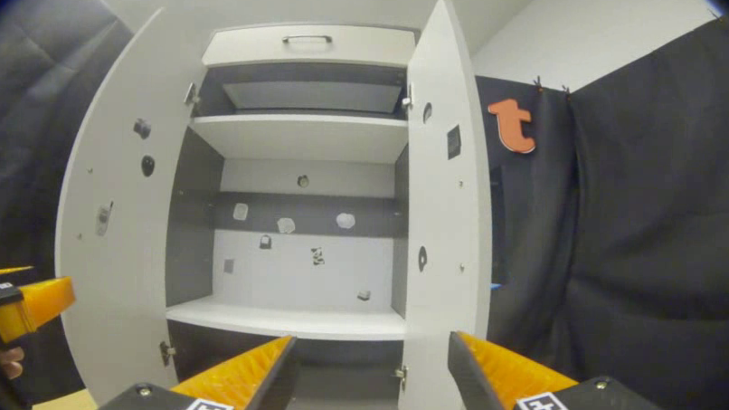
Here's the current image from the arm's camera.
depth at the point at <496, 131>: 94.2 cm
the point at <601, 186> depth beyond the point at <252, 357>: 69.1 cm
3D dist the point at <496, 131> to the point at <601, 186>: 47.6 cm
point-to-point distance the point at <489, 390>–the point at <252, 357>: 10.7 cm
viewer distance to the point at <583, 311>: 76.6 cm
